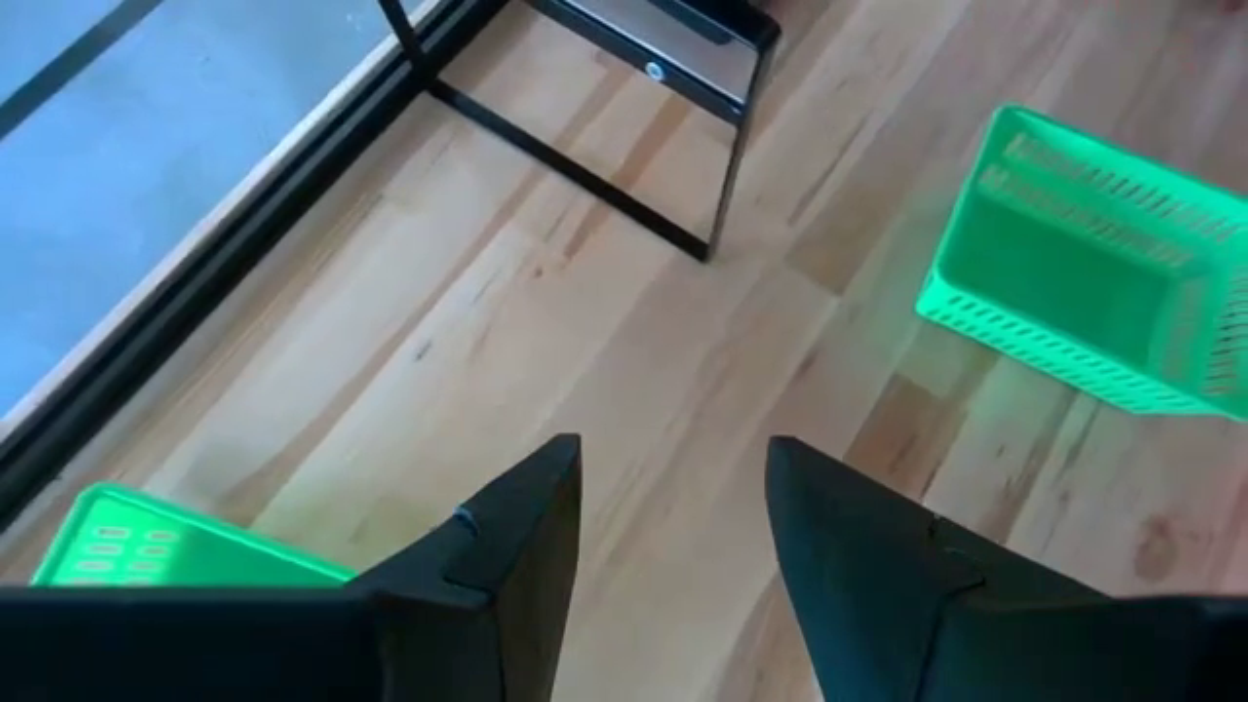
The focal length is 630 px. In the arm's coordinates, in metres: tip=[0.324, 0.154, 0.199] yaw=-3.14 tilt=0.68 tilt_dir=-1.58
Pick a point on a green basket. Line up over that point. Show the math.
Green basket: at (1089, 273)
Spot straight below the gripper: (646, 535)
Offset right in the picture ≈ 0.251 m
Offset up in the picture ≈ 0.142 m
Picture right, in the arm's axes = (cos(yaw), sin(yaw)) = (cos(-3.14), sin(-3.14)) = (-1.000, -0.002)
Picture up, in the arm's axes = (-sin(yaw), cos(yaw)) = (0.002, -1.000)
Move = offset right × picture right + offset up × picture up = 0.251 × (-1.000, -0.002) + 0.142 × (0.002, -1.000) = (-0.251, -0.143) m
New position = tip + move = (0.324, 0.154) + (-0.251, -0.143) = (0.073, 0.011) m
Distance to move = √((-0.251)² + (-0.143)²) = 0.289 m
Already lined up (within 0.02 m)? 0.289 ≥ 0.02, so no
